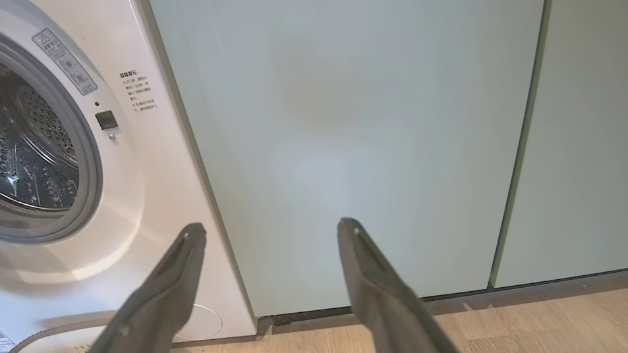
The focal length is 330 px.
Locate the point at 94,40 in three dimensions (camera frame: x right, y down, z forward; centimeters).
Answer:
(-24.1, -15.1, 32.9)

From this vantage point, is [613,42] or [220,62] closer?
[220,62]

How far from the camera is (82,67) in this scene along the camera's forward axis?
356mm

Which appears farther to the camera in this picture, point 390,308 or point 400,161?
point 400,161

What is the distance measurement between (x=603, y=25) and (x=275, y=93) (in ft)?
1.245

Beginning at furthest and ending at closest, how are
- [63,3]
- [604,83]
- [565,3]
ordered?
[604,83] → [565,3] → [63,3]

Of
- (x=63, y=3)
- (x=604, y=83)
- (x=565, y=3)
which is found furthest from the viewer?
(x=604, y=83)

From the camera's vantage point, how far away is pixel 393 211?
0.494 metres

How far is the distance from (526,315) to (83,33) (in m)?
0.839

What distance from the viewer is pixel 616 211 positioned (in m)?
0.539

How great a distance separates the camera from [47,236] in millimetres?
474

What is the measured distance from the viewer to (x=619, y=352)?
563 mm

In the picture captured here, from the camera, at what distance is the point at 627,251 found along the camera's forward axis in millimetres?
589

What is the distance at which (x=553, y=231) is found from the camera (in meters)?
0.547

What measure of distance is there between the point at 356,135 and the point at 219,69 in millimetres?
187

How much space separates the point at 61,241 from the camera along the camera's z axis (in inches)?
18.91

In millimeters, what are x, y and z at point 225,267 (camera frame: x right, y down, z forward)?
(-146, 151, 513)

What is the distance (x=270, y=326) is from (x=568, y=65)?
0.628 metres

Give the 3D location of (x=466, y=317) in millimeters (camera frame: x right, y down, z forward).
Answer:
(292, 275, 652)

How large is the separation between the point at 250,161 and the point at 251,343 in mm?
412

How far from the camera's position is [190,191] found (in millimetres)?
435

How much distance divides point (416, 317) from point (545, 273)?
661mm

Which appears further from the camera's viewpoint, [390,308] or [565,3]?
[565,3]
